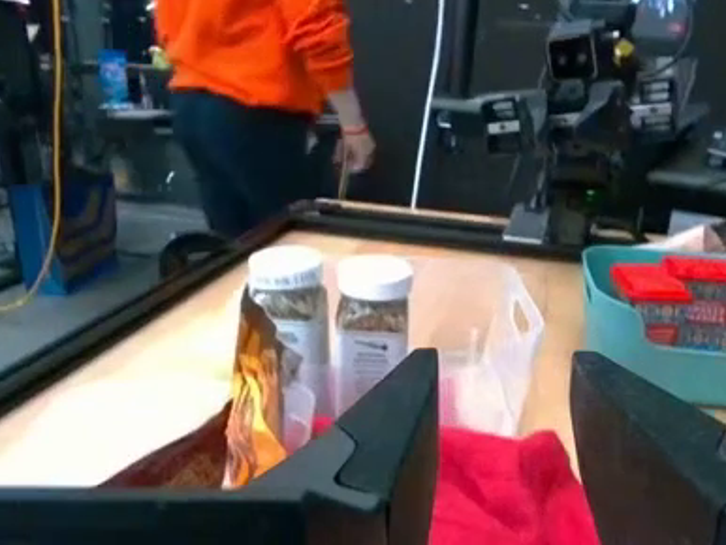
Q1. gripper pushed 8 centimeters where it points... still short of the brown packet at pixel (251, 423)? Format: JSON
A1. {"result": true}

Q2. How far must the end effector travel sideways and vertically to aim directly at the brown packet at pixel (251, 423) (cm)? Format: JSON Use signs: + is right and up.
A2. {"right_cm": -8.6, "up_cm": -8.7}

